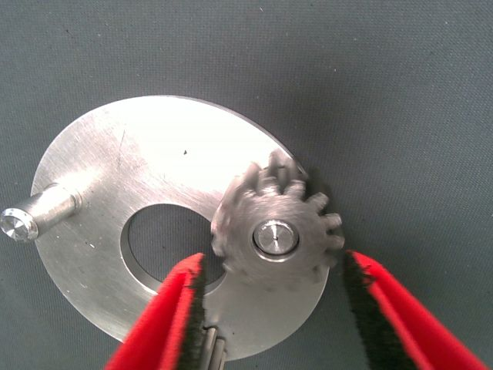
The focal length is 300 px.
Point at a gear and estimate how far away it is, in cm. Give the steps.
Pixel: (274, 239)
Edges: (231, 186), (320, 279)
Span in pixels = √((320 − 231)² + (279 − 186)²) = 129 px
Actual span ≈ 4.6 cm
Depth = focal length × actual span ÷ span in pixels = 300 × 4.6 ÷ 129 = 10.7 cm
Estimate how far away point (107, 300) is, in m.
0.142
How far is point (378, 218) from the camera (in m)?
0.123
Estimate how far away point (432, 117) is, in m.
0.106
